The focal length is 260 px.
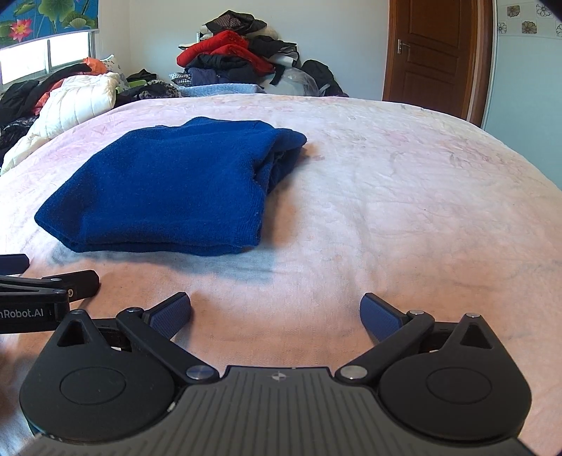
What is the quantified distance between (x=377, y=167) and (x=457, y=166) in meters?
0.148

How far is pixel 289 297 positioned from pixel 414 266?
9.1 cm

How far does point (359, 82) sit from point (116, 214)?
2.246m

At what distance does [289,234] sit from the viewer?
0.620ft

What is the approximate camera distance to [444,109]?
1.763 metres

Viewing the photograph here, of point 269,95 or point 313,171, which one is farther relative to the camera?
point 269,95

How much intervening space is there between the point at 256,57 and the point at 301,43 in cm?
58.2

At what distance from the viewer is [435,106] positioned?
1773 mm

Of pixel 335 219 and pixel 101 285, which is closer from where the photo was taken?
pixel 101 285

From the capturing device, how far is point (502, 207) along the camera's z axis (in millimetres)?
227

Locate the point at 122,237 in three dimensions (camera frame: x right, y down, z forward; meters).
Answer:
(-0.111, 0.002, 0.162)

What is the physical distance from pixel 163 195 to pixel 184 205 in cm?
2.7

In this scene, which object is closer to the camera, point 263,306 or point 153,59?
point 263,306

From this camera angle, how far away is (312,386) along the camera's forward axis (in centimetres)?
5.0

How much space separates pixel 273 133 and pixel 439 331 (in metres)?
0.211

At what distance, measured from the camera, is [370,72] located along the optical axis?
70.08 inches

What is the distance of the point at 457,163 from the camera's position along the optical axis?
32.0 centimetres

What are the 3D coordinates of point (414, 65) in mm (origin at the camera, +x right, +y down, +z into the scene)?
(1130, -1405, 1615)

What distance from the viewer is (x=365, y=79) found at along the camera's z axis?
71.98 inches

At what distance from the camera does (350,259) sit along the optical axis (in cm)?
17.1

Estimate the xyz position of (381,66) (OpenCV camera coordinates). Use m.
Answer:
(0.857, -1.403, 1.729)

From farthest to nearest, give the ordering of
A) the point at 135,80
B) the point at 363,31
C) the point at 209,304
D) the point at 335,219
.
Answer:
1. the point at 135,80
2. the point at 363,31
3. the point at 335,219
4. the point at 209,304

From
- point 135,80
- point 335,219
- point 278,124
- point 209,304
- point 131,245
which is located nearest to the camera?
point 209,304
